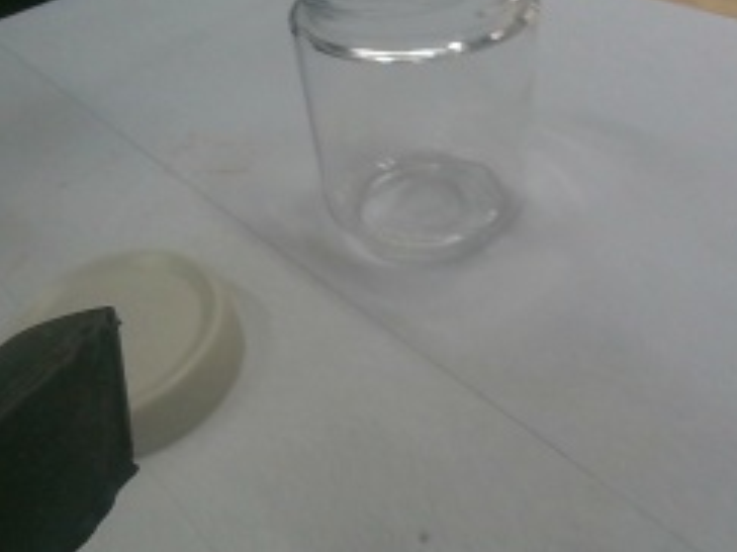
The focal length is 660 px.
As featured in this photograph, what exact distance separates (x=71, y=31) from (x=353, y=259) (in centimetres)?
32.4

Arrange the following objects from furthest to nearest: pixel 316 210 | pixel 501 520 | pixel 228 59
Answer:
1. pixel 228 59
2. pixel 316 210
3. pixel 501 520

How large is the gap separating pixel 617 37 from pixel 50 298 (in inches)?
13.15

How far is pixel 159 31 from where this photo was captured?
1.494ft

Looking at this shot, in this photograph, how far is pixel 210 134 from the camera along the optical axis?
13.97 inches

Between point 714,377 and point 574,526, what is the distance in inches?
2.84

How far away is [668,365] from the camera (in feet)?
0.705

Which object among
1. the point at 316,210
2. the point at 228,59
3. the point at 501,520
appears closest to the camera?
the point at 501,520

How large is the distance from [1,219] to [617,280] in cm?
28.0

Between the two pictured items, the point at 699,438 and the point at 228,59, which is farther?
the point at 228,59

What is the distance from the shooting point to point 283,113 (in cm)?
36.3

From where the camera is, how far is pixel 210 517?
19.7 cm

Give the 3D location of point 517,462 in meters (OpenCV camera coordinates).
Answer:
(0.045, 0.057, 0.197)

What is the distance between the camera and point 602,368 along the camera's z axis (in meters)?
0.218

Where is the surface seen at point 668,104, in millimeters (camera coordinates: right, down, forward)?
(152, -87, 329)

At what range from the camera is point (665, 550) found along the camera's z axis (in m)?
0.172

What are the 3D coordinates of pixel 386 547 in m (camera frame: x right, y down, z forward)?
(0.005, 0.076, 0.183)

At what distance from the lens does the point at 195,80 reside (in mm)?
401

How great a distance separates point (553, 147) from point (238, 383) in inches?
7.34

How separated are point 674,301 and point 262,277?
0.158 meters

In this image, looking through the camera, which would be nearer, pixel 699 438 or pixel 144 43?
pixel 699 438

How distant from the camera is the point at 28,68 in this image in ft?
1.424

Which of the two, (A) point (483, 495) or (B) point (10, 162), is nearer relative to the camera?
(A) point (483, 495)
